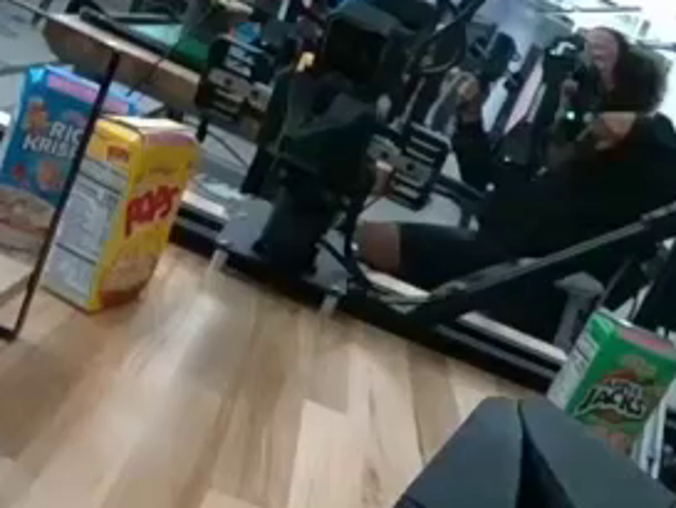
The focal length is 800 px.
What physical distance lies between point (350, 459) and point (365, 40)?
0.298 m

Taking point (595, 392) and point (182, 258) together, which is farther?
point (182, 258)

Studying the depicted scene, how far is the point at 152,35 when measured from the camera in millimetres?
2086

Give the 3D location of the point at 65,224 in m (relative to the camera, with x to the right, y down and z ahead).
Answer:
(-0.179, -0.019, 0.567)

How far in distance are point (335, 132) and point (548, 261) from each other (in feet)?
0.914

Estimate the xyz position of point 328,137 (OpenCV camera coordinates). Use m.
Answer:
(-0.005, -0.084, 0.593)

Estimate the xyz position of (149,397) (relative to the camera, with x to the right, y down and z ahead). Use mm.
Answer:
(-112, 88, 503)

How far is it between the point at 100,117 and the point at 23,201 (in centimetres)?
9.8

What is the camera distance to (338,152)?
604 millimetres

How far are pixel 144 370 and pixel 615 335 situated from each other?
0.361 m

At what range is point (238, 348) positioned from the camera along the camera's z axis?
0.614m

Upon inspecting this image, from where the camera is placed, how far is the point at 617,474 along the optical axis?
76mm

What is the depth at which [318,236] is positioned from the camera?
76.3cm

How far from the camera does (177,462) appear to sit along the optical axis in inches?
17.77

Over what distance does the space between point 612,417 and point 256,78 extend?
39.9 cm

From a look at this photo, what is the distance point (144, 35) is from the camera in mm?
2047

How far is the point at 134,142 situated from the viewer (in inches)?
21.45

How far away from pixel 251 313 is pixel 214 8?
163.5 cm

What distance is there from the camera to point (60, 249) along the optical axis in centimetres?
57.0
